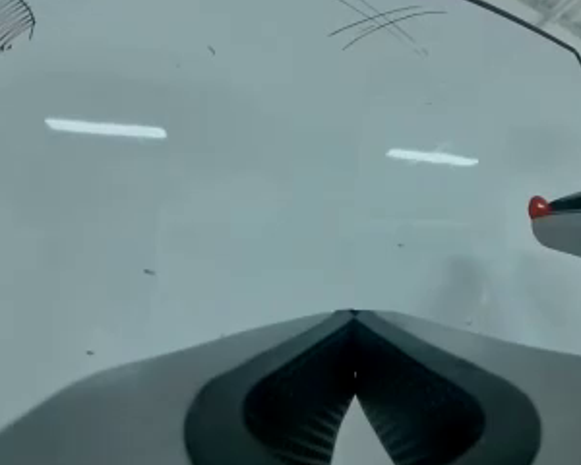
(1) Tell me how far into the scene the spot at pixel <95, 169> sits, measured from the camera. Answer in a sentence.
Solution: Its depth is about 218mm.
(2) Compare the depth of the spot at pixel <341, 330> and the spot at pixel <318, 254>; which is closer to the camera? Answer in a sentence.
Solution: The spot at pixel <341, 330> is closer.
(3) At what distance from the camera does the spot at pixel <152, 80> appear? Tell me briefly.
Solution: Depth: 240mm.
